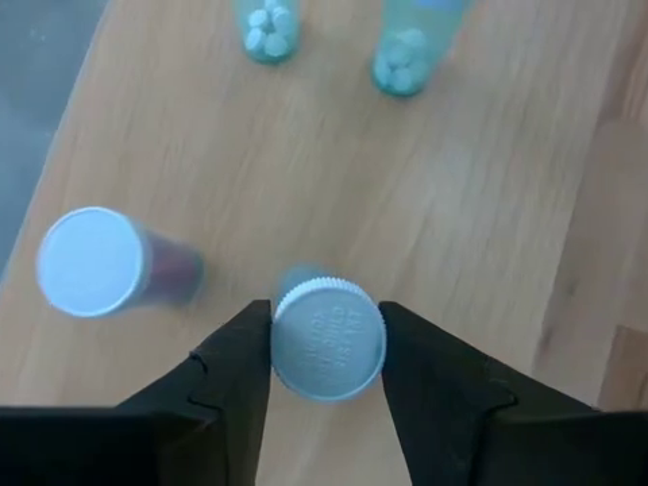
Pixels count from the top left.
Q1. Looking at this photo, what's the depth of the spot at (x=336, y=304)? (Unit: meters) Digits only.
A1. 0.094

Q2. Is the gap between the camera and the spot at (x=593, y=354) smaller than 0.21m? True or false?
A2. false

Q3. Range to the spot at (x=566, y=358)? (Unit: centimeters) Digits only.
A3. 29.8

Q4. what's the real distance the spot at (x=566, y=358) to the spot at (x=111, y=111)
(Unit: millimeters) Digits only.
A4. 305

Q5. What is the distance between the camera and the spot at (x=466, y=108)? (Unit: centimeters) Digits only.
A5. 16.5

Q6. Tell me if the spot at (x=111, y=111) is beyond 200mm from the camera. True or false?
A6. false

